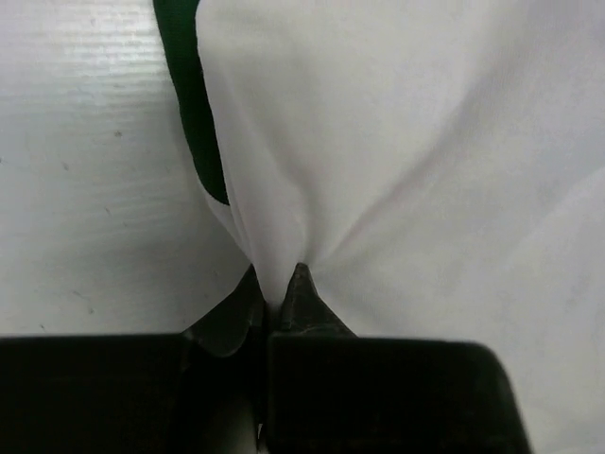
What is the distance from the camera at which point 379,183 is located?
6.05 inches

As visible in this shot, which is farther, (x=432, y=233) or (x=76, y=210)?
(x=432, y=233)

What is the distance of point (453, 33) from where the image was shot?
14.4 cm

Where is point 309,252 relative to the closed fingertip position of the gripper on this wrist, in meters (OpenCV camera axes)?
(0.011, -0.008, 0.001)

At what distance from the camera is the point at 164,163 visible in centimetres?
13.0

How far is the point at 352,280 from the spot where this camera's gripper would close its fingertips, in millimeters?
36

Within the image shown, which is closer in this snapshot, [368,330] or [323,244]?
[323,244]

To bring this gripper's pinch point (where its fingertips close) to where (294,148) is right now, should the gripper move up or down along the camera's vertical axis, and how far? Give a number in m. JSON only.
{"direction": "up", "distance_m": 0.047}

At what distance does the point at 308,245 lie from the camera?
5.89 inches

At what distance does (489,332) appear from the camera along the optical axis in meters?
0.21

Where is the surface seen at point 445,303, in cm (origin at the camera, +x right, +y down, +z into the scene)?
(7.7, 3.7, 18.9)

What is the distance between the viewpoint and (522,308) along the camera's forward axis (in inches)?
8.19

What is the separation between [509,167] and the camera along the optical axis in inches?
6.80

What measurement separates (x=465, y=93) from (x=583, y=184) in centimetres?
9.3

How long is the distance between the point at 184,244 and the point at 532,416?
0.830 feet

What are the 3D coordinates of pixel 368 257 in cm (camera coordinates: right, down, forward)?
(3.2, 1.2, 16.5)

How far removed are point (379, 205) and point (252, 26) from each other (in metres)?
0.08

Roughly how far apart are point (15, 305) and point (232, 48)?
118mm

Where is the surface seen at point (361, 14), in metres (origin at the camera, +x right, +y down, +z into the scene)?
(0.024, -0.077, 0.132)

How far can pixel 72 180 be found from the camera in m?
0.12

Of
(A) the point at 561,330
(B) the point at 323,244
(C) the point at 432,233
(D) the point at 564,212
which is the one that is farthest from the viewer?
(A) the point at 561,330

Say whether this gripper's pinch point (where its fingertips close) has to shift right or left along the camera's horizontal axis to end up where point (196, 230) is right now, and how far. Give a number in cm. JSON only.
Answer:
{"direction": "left", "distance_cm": 3.2}

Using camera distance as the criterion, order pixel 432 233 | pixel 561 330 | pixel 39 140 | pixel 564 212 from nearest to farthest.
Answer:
pixel 39 140, pixel 432 233, pixel 564 212, pixel 561 330

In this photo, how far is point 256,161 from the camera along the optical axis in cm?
13.6

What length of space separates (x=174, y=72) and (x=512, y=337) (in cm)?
22.2

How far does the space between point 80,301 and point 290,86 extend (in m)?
0.11

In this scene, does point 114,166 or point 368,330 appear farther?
point 368,330
